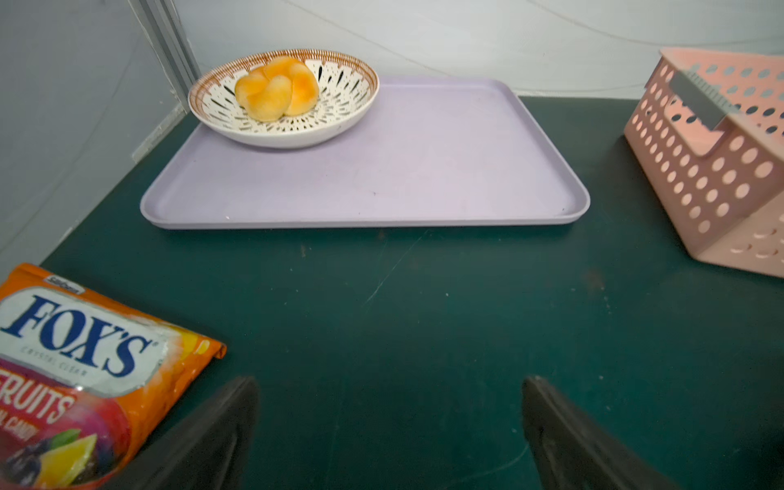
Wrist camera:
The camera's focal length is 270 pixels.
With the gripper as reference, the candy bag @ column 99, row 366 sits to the left.
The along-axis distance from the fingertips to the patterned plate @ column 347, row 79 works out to 34.2 centimeters.
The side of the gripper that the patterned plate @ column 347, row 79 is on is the left.
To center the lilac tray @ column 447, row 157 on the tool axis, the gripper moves 6.2 centimeters to the right and 2.9 centimeters up.
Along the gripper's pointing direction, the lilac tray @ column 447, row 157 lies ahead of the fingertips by 22.7 centimeters.
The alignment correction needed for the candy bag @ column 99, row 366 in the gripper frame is 14.5 centimeters to the left and 2.9 centimeters down.
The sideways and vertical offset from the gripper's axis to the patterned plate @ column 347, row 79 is 5.2 centimeters to the left and 9.9 centimeters up.
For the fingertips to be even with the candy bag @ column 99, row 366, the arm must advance 3.3 centimeters.
